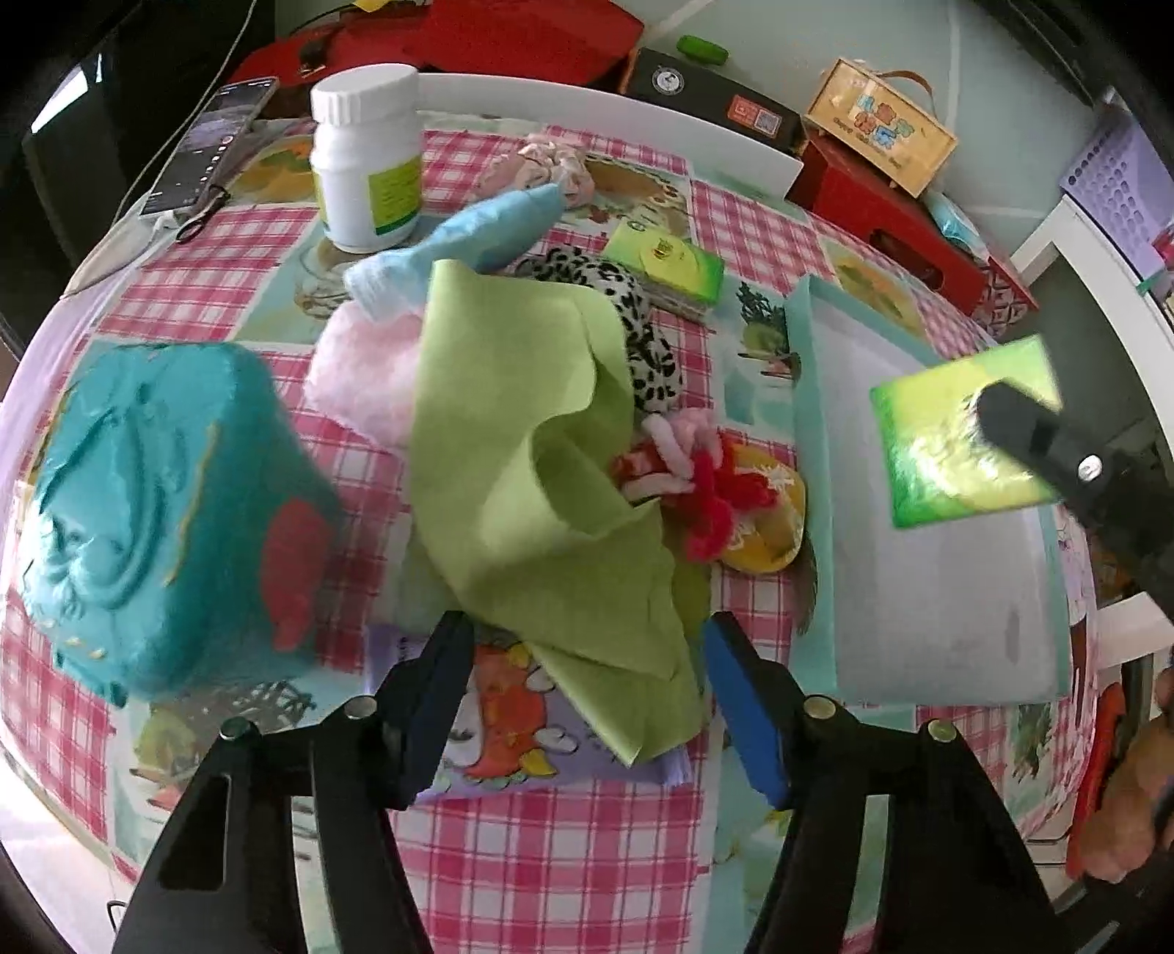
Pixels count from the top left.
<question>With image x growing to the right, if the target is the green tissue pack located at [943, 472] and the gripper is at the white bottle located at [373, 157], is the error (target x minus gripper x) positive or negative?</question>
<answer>positive</answer>
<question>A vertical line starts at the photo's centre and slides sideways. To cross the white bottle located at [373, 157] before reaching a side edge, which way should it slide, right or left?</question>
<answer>left</answer>
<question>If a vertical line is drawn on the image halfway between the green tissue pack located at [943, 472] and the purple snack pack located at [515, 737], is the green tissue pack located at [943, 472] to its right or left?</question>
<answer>right</answer>
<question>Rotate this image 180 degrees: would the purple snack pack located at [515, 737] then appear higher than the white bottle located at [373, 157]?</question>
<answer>yes</answer>
